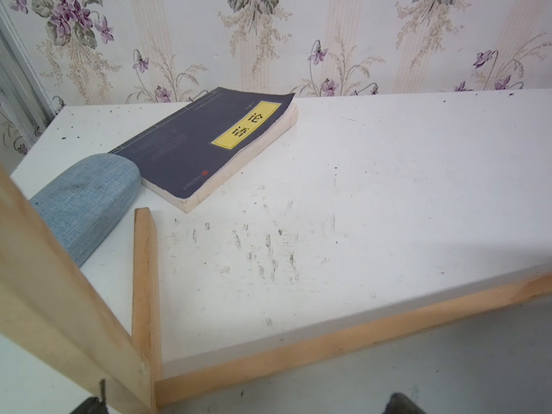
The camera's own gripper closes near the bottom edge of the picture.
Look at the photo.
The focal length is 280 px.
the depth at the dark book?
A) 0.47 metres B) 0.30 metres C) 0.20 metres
B)
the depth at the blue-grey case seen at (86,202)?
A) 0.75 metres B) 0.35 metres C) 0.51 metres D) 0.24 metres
D)
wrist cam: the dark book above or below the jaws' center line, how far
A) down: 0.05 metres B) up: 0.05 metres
B)
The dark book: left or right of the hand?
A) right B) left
B)
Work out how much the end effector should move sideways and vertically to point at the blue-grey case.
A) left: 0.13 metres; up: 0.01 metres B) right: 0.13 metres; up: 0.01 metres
A)
